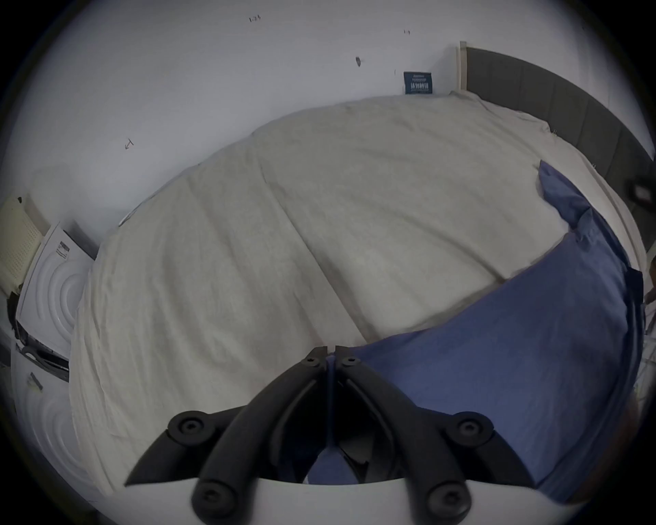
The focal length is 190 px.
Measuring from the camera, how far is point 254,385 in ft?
0.424

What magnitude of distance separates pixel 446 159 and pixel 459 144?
0.093 m

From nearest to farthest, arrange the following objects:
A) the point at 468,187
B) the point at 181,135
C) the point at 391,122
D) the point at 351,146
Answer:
the point at 468,187, the point at 351,146, the point at 391,122, the point at 181,135

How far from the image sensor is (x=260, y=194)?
0.270m

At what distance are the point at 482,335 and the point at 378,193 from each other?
0.186 meters

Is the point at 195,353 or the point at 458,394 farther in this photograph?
the point at 195,353

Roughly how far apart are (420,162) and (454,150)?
99 millimetres

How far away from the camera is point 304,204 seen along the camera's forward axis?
0.234m

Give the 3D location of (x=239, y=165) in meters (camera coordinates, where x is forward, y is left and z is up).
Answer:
(0.369, 0.198, 0.217)

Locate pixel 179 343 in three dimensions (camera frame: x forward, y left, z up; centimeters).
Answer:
(16.0, 16.3, -8.8)

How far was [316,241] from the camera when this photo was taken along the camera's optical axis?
0.196m

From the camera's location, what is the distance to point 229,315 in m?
0.167

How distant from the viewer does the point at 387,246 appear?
0.178 m

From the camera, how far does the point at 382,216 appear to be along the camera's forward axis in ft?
0.657

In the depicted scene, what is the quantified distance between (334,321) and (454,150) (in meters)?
0.347

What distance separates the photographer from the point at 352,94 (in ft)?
1.976

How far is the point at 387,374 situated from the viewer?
0.115 m

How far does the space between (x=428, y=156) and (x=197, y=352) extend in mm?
404

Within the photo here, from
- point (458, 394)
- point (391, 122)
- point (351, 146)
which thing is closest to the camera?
point (458, 394)

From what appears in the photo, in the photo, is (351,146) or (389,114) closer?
(351,146)

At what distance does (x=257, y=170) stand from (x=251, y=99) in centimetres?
48.5

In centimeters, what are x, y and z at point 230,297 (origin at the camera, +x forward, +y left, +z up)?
(17.9, 9.9, -3.5)

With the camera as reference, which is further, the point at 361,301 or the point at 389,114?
the point at 389,114
